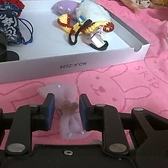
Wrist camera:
What distance is the white tray seen at <45, 69> from the camera at?
A: 2.7 in
B: 8.2 in
C: 4.7 in
D: 14.1 in
B
I wonder if the yellow-red crochet toy seen at <93, 26> is further away from the camera than the blue floral pouch seen at <0, 25>.
A: Yes
B: No
A
i need the depth for the white fluffy toy seen at <93, 10>
A: 6.7 in
B: 2.3 in
C: 3.9 in
D: 11.6 in
D
camera to the surface at <116, 23> distance pls
A: 13.5 in
B: 28.1 in
C: 3.1 in
D: 6.5 in
A
What is the depth value of the surface at <97, 43>?
A: 20.7 in
B: 10.9 in
B
Going by depth from the camera, is the surface at <113, 101> the nearer one relative to the surface at <125, 50>?
A: No
B: Yes
B
Say how far the blue floral pouch seen at <0, 25> is from the white fluffy toy seen at <93, 10>.
A: 32.1 in
B: 11.1 in
C: 6.5 in
D: 18.9 in
C
What's the distance from my viewpoint to the surface at <28, 138>?
A: 2.6 in
B: 5.1 in
A
